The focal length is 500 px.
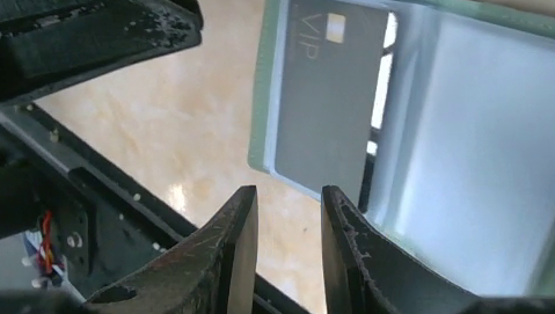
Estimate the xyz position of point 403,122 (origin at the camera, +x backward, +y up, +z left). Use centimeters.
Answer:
(-19.0, 1.3, -4.9)

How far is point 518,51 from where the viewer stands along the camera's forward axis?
6.22 inches

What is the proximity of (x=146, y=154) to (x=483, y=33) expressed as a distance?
245 millimetres

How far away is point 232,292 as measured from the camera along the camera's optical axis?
9.7 cm

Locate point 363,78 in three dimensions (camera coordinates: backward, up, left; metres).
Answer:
(-0.195, 0.031, -0.034)

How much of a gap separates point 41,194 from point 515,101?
417 millimetres

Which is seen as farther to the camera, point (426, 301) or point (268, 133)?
point (268, 133)

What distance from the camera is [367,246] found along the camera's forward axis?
0.315ft

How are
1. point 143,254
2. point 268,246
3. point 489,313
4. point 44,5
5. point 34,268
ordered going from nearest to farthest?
1. point 489,313
2. point 44,5
3. point 268,246
4. point 143,254
5. point 34,268

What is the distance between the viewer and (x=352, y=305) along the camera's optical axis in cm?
8.0

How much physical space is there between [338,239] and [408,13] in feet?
0.343

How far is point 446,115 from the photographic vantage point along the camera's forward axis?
0.178m

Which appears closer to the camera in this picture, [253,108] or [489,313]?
[489,313]

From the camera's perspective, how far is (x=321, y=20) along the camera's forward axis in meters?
0.202

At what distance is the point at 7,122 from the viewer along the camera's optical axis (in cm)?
50.7

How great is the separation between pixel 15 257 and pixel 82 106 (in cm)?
28.2

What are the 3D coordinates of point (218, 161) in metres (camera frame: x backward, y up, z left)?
(-0.292, -0.002, 0.034)

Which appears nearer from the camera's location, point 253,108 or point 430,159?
point 430,159

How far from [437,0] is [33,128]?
1.362 feet

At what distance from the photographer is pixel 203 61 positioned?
27.8 cm

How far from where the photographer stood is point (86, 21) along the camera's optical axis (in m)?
0.176

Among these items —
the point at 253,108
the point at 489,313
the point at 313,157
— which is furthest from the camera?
the point at 253,108

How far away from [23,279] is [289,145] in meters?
0.468
